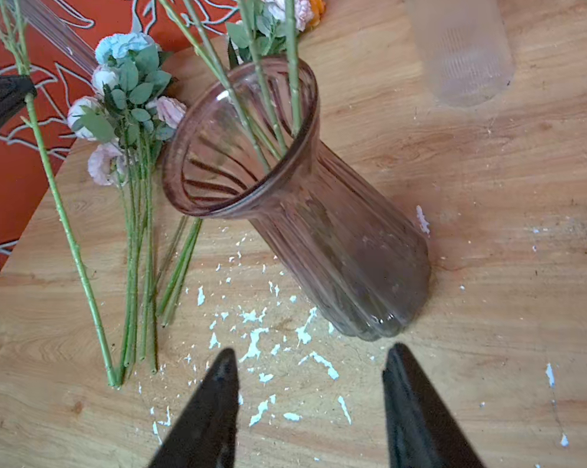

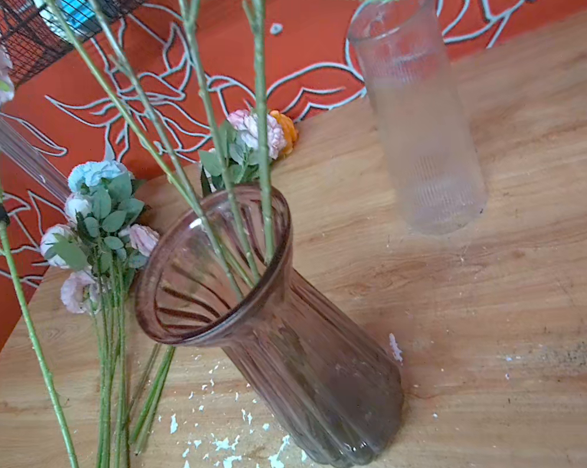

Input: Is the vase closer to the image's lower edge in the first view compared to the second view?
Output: No.
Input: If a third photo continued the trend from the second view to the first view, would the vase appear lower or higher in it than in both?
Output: Higher.
